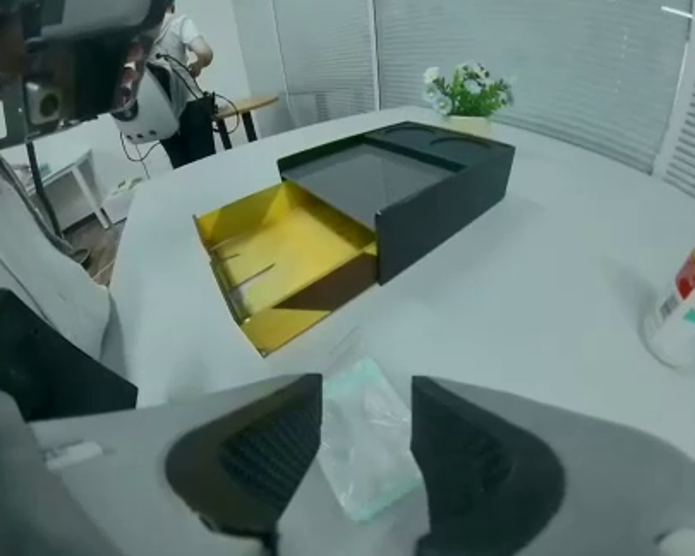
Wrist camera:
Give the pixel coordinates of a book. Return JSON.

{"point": null}

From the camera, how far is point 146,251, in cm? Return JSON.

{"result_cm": 34.7}

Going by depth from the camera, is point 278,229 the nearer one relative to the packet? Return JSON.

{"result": false}

